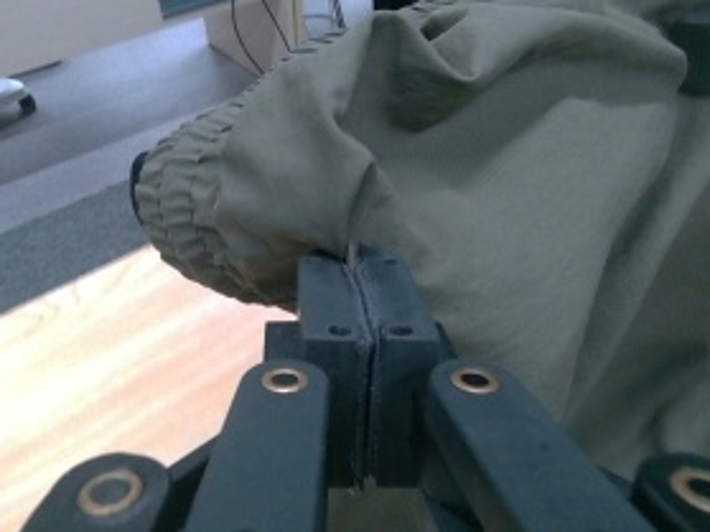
[request] The surface at <64, 314> is how far from the camera in cm?
[reply] about 33.1 centimetres
[request] ok so the surface at <528, 123> and the surface at <118, 148>, which one is further away from the camera in this shot
[reply] the surface at <118, 148>
[request] Estimate depth: the surface at <13, 72>. Use cm.
[reply] about 115.7 centimetres
[request] Estimate the real-world distance between the surface at <118, 148> and the surface at <482, 271>. Use cm.
[reply] about 157.4 centimetres
[request] what depth is the surface at <550, 253> at
Use cm.
[reply] about 14.3 centimetres
[request] Quick one: depth of the surface at <482, 271> in cm?
[reply] about 12.6 centimetres
[request] Guess how far the surface at <237, 59> is from the lens. Use cm.
[reply] about 183.9 centimetres
